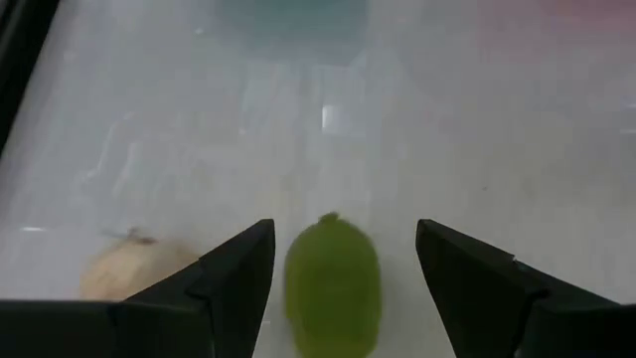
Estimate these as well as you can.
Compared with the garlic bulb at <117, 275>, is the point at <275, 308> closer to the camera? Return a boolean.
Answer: False
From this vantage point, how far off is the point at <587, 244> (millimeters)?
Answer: Roughly 144 millimeters.
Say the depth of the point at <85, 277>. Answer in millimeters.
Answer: Roughly 119 millimeters from the viewpoint.
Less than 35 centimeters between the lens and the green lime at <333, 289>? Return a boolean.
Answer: True
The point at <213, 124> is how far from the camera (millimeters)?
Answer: Maybe 178 millimeters.
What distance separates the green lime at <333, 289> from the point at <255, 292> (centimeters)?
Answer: I get 6.6 centimeters.
